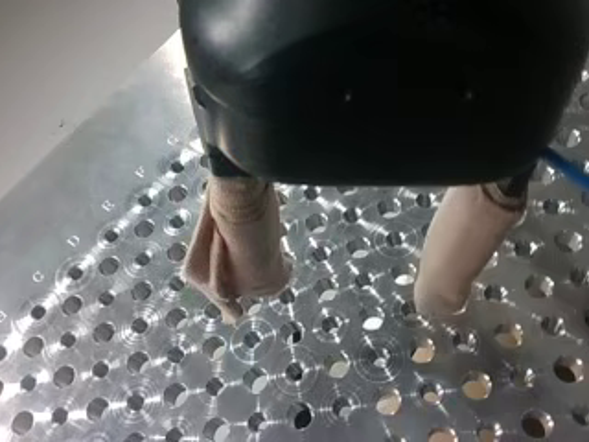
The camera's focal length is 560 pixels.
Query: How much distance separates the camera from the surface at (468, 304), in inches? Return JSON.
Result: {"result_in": 7.3}
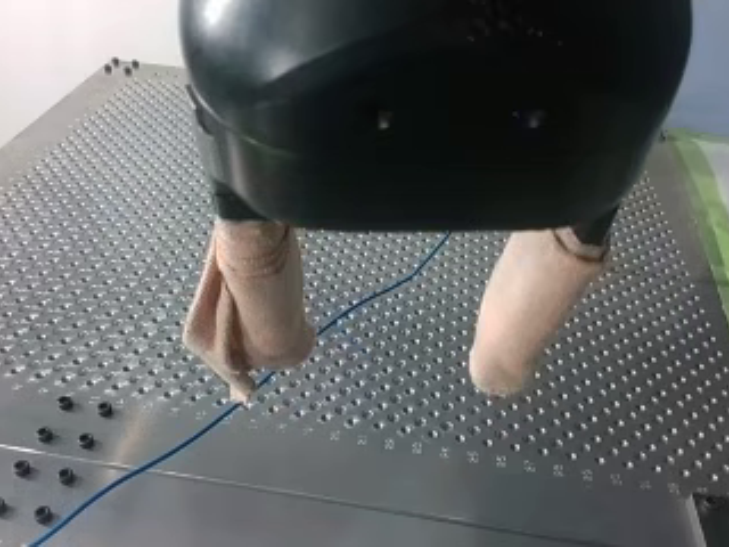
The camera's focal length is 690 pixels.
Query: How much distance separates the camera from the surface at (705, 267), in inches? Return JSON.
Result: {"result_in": 28.3}
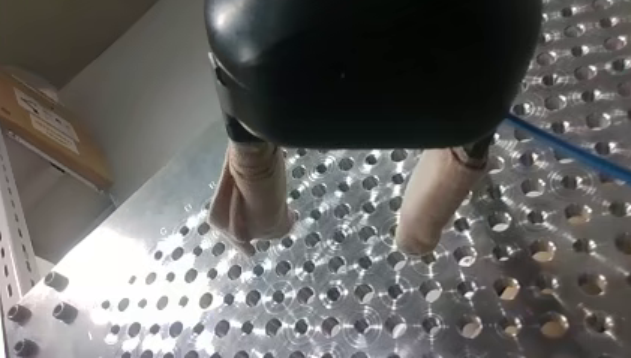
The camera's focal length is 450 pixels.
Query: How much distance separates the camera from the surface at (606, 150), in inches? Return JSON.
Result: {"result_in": 7.2}
